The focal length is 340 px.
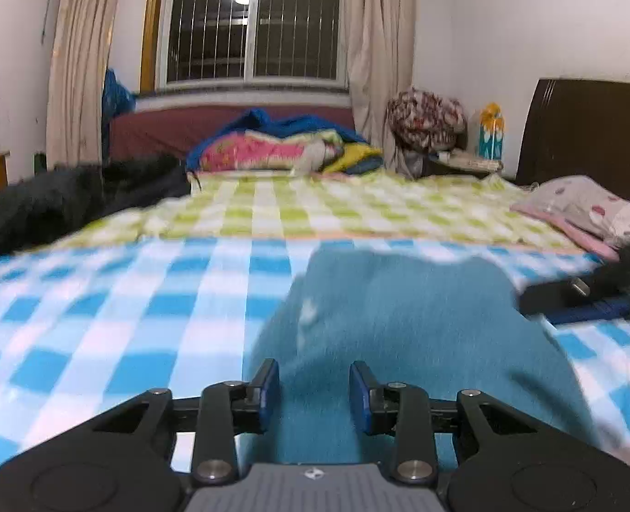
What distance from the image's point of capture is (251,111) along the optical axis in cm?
177.5

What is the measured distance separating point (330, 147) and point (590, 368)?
64.85 inches

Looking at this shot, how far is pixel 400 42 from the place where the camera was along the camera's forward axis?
1.965 meters

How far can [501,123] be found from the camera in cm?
165.6

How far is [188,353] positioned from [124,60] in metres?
2.355

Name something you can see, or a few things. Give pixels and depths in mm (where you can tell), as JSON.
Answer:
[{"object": "pink pillow", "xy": [595, 213], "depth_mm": 698}, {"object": "green checked blanket", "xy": [311, 204], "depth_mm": 777}, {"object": "dark headboard", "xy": [604, 135]}, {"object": "black coat", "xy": [49, 204], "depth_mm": 509}, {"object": "blue-and-white checked bed cover", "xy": [81, 328], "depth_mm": 282}, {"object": "teal fleece garment", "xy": [407, 332]}]

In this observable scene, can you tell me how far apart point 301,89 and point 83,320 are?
2.073 meters

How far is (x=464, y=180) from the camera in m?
1.341

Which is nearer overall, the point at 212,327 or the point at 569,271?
the point at 212,327

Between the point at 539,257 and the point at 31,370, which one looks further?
the point at 539,257

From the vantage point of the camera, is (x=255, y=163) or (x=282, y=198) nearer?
(x=282, y=198)

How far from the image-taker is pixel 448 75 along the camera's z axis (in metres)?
2.035

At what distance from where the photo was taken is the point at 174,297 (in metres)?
0.351

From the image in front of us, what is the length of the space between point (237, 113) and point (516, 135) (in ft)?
5.111

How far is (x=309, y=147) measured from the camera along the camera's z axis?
1692 mm

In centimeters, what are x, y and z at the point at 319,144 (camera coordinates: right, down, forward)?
(2.1, -58.3, 172.7)

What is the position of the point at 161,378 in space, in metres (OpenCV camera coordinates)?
(-0.117, 0.091, 0.230)

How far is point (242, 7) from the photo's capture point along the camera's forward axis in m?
1.906
